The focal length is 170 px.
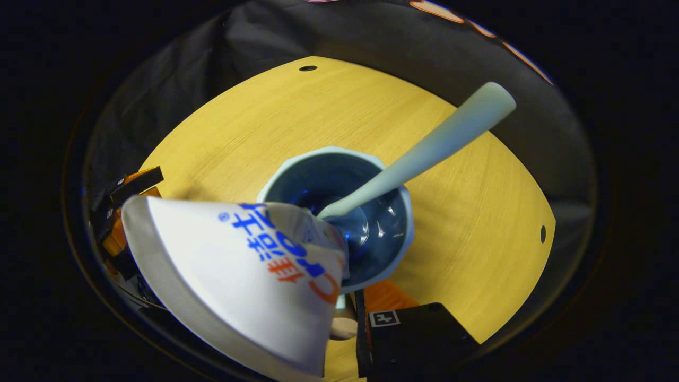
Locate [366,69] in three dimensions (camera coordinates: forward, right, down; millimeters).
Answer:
(373, 83, -435)

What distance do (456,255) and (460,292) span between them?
0.066 metres

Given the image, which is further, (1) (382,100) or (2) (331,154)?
(1) (382,100)

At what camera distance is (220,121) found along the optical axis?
28.6 centimetres

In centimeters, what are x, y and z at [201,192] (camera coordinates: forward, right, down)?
(22.2, -23.5, -0.8)

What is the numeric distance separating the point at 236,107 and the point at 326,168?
1.279 feet

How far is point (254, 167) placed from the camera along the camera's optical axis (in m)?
0.236

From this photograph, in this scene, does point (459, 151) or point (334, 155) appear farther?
point (459, 151)

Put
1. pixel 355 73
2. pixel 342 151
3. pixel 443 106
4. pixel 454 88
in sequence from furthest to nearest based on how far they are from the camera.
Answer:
pixel 355 73 → pixel 443 106 → pixel 454 88 → pixel 342 151

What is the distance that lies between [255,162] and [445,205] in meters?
0.293

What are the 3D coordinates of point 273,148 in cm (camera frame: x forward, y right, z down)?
(25.0, -10.4, -8.8)

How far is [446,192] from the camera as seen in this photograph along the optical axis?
0.215 meters

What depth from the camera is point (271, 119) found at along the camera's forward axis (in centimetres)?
27.8

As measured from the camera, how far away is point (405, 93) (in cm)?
31.7

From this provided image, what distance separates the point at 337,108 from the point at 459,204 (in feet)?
0.929

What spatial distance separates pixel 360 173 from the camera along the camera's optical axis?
0.094 m

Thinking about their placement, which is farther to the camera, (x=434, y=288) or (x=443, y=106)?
(x=443, y=106)

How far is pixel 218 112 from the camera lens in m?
0.303

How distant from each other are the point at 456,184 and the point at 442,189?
0.033 metres

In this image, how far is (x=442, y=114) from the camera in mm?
289

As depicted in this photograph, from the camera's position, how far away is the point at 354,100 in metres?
0.296

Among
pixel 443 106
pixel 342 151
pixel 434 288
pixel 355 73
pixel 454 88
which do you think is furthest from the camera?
pixel 355 73
